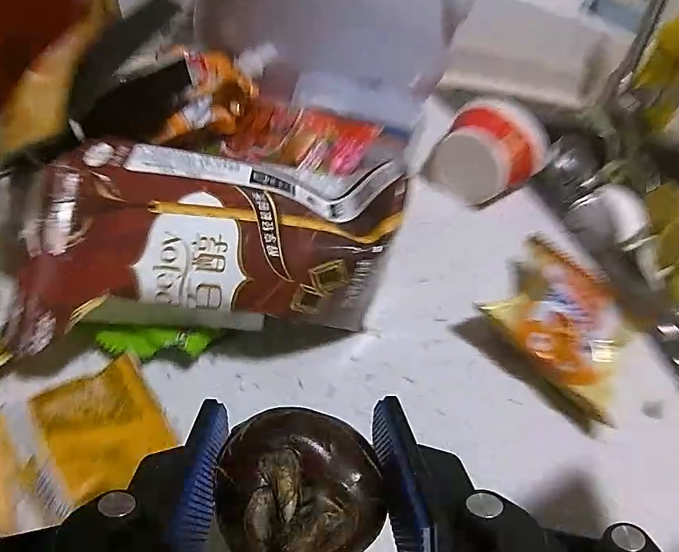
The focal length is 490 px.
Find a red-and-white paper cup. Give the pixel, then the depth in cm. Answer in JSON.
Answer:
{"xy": [488, 152], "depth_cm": 31.5}

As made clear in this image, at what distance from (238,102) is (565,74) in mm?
578

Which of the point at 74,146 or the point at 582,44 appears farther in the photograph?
the point at 582,44

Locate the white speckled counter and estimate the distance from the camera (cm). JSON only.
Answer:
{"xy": [580, 464], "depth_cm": 20.5}

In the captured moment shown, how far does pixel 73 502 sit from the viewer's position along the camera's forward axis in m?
0.13

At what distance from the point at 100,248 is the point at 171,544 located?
136 mm

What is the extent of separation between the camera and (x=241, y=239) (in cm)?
18.0

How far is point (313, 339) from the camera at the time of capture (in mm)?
226

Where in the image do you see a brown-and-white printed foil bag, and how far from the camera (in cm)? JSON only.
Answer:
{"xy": [212, 248], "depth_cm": 17.8}

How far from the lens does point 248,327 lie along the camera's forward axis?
0.20 meters

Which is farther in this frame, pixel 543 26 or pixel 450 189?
pixel 543 26

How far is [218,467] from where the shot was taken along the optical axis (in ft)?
0.31

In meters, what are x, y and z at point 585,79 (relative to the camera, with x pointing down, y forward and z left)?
(-0.309, 0.663, -0.391)

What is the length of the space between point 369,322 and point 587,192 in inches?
14.98

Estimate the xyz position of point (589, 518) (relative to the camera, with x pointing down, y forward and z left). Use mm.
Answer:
(108, 183, -116)

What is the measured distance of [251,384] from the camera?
0.20 m

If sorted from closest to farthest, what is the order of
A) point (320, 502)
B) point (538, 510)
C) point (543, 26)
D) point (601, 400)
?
point (320, 502)
point (538, 510)
point (601, 400)
point (543, 26)

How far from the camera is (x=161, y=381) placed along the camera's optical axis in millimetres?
191

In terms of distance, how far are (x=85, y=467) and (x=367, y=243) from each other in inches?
5.15

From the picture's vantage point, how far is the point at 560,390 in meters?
0.23
